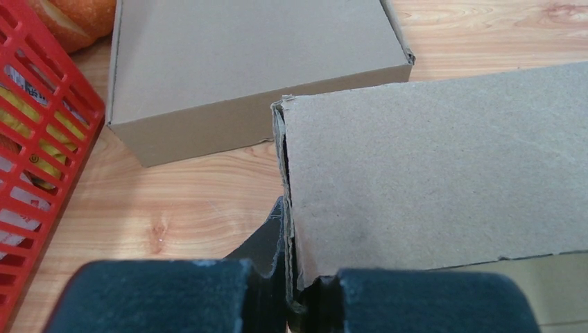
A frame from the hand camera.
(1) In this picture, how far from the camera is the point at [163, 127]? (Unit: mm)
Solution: 258 millimetres
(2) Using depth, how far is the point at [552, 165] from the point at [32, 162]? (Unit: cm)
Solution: 33.9 centimetres
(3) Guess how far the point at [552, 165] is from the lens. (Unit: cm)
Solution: 9.8 centimetres
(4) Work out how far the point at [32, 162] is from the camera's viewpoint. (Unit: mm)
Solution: 246 millimetres
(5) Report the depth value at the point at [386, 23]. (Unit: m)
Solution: 0.267 metres
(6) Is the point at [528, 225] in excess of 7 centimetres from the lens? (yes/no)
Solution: yes
